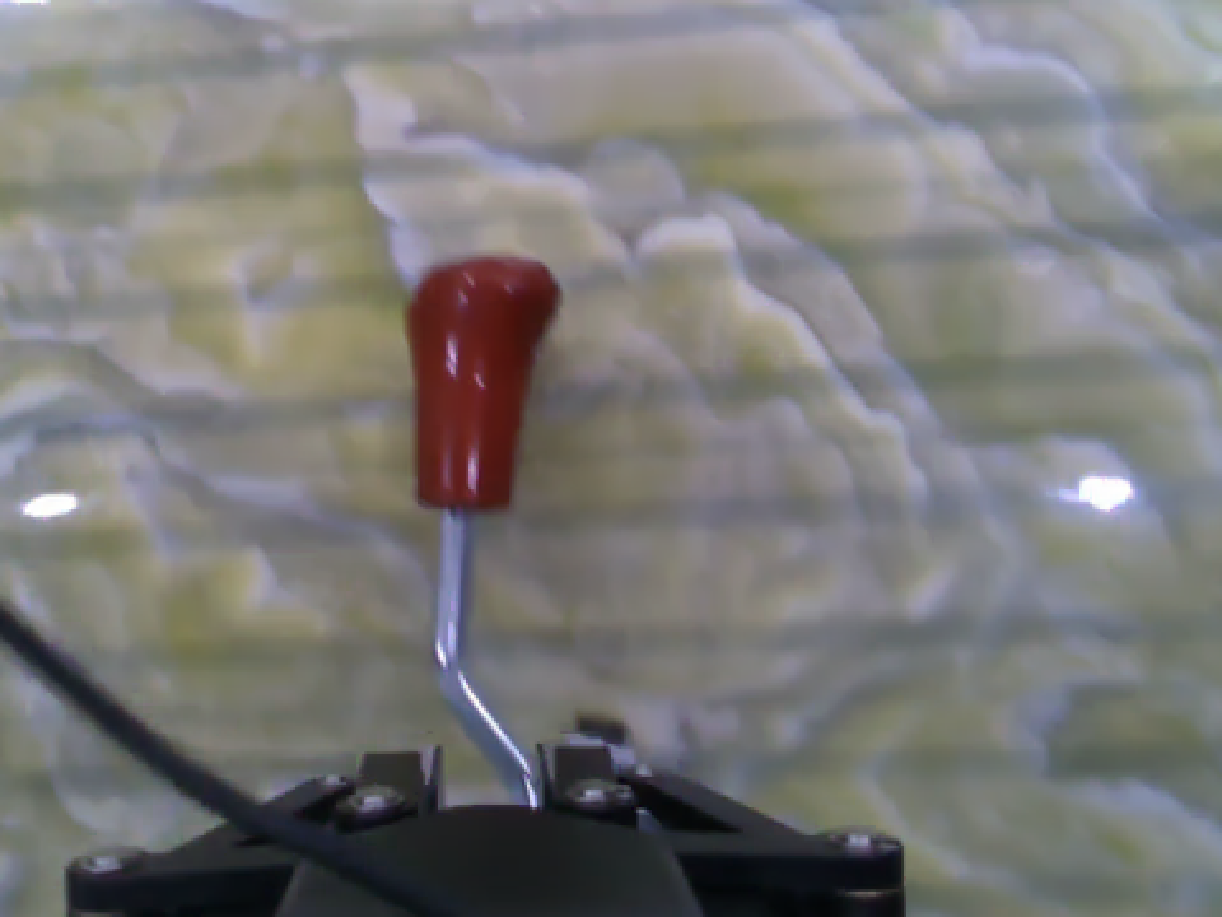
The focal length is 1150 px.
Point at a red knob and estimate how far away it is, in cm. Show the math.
Position in the image: (484, 301)
Opposite edges: (483, 258), (483, 508)
Apparent size = 508 - 258 = 250 px
True size ≈ 7.2 cm
Distance from the camera = focal length · true size / apparent size = 1150 · 7.2 / 250 = 33.1 cm
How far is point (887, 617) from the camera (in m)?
0.364
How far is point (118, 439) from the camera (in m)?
0.394
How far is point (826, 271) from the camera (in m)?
0.370
